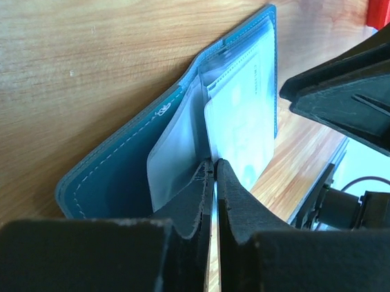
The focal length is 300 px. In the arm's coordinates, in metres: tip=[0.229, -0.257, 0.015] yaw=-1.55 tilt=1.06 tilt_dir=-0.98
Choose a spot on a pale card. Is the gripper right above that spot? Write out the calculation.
Pale card: pixel (242, 123)
Spot straight below the gripper: (194, 157)
Error right in the image ~ 0.022 m
Error up in the image ~ 0.016 m
Image right, in the arm's axes = (cos(yaw), sin(yaw)) = (cos(-1.55), sin(-1.55)) = (0.021, -1.000)
Image up, in the arm's axes = (-sin(yaw), cos(yaw)) = (1.000, 0.021)
Move = error right * image right + error up * image up = 0.022 * (0.021, -1.000) + 0.016 * (1.000, 0.021) = (0.016, -0.022) m
Goal = tip + move = (0.229, -0.257) + (0.016, -0.022) = (0.245, -0.279) m
Distance to move = sqrt(0.016**2 + (-0.022)**2) = 0.027 m
Lined up (within 0.02 m)? 0.027 >= 0.02, so no
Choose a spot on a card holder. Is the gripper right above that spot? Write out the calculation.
Card holder: pixel (120, 171)
Spot straight below the gripper: (194, 157)
Error right in the image ~ -0.053 m
Error up in the image ~ 0.020 m (as if seen from straight overhead; perspective puts the point's pixel below the landing spot)
Image right, in the arm's axes = (cos(yaw), sin(yaw)) = (cos(-1.55), sin(-1.55)) = (0.021, -1.000)
Image up, in the arm's axes = (-sin(yaw), cos(yaw)) = (1.000, 0.021)
Move = error right * image right + error up * image up = -0.053 * (0.021, -1.000) + 0.020 * (1.000, 0.021) = (0.019, 0.053) m
Goal = tip + move = (0.229, -0.257) + (0.019, 0.053) = (0.248, -0.204) m
Distance to move = sqrt(0.019**2 + 0.053**2) = 0.056 m
Lined up (within 0.02 m)? 0.056 >= 0.02, so no
